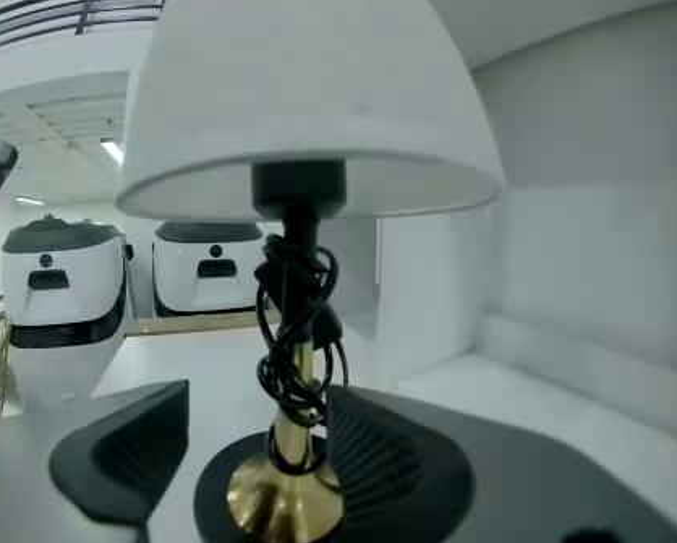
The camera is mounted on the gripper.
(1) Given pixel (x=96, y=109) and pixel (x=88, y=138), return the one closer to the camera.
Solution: pixel (x=96, y=109)
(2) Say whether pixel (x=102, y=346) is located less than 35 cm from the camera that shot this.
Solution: no
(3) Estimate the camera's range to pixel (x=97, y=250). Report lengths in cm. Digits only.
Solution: 64.6
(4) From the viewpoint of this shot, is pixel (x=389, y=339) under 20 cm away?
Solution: no
